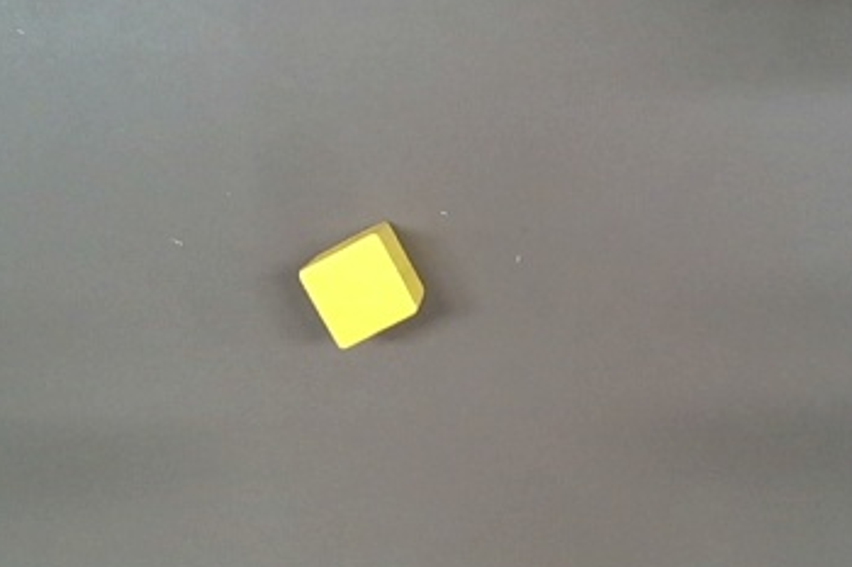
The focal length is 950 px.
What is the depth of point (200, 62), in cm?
53.1
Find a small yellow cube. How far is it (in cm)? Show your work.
Pixel: (361, 283)
Edges: (342, 243), (384, 328)
Size in the image = sqrt((384 - 342)^2 + (328 - 243)^2) = 95 px
Real size: about 5.1 cm
Depth = focal length * real size / size in the image = 950 * 5.1 / 95 = 51.0 cm
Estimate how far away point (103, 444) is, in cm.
58.1
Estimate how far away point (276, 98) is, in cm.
53.5
